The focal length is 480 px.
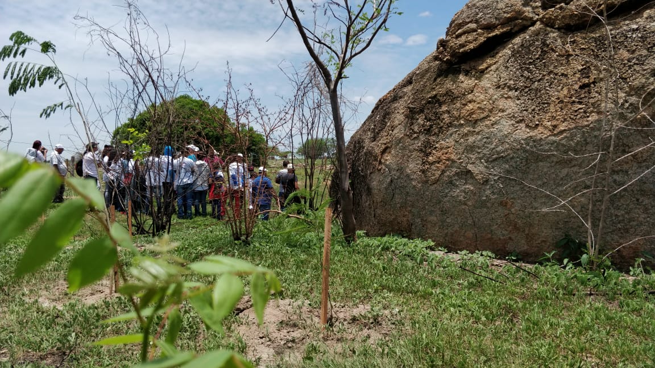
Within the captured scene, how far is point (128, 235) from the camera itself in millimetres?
663

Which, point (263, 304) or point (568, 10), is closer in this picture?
point (263, 304)

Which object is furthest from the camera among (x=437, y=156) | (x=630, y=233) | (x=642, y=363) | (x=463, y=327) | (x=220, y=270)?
(x=437, y=156)

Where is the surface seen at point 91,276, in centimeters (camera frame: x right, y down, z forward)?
(-31, 12, 63)

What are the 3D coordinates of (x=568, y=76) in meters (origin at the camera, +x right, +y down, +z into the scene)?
(2.80, -1.25, 5.61)

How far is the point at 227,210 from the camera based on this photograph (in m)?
6.97

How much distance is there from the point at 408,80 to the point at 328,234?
422 cm

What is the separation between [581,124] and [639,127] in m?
0.55

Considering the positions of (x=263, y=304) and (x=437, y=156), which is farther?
(x=437, y=156)

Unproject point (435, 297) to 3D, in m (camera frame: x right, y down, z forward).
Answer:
(1.01, 1.07, 4.51)

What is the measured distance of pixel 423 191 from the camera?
659cm

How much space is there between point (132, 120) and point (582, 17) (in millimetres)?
7050

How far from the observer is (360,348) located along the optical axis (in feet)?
11.4

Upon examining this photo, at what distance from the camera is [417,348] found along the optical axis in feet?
11.2

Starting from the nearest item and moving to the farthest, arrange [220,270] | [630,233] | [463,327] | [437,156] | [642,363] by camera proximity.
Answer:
1. [220,270]
2. [642,363]
3. [463,327]
4. [630,233]
5. [437,156]

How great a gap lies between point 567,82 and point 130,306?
5.25 metres

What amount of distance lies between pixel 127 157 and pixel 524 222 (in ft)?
21.8

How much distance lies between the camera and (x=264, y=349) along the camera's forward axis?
366cm

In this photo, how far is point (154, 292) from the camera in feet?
2.33

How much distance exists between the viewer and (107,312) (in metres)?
4.37

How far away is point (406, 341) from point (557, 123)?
11.2ft

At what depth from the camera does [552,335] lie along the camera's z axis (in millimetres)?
3652

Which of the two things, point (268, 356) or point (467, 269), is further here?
point (467, 269)
